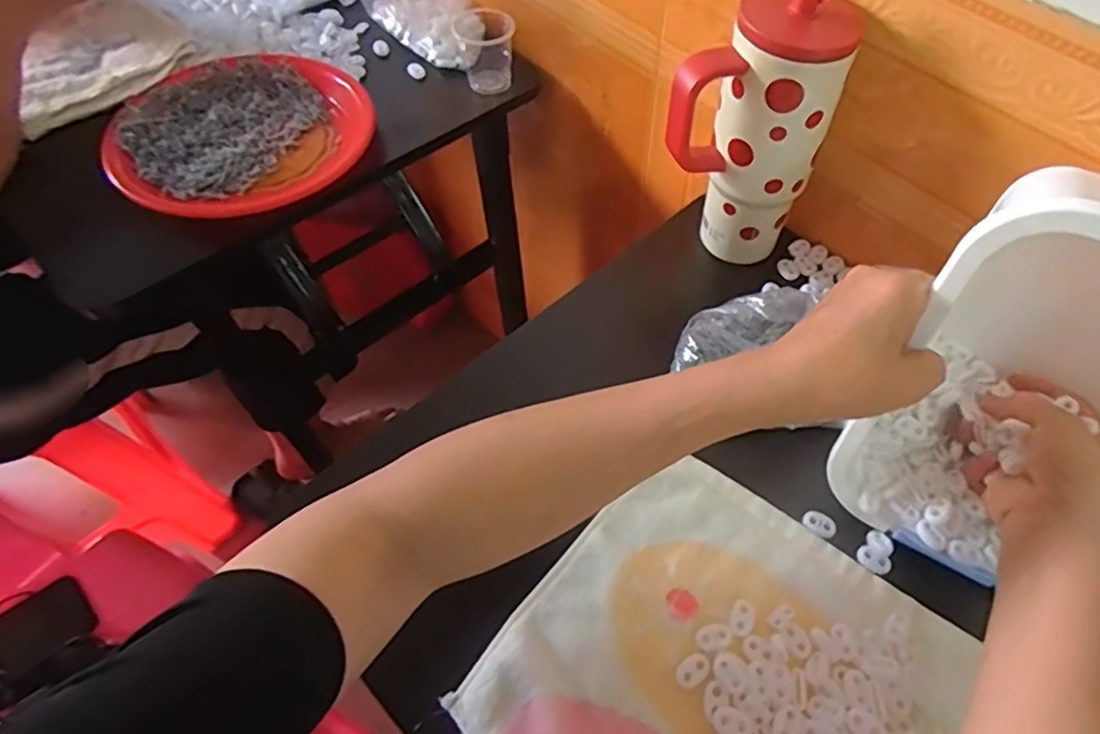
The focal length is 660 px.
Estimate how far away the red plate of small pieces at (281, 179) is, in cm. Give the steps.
Edge pixels: (100, 161), (375, 112)
Physical size ≈ 27.0 cm
Size in the image = √((375 - 100)² + (161 - 112)²) = 279 px
Depth = focal length × physical size / size in the image = 660 × 27.0 / 279 = 63.9 cm
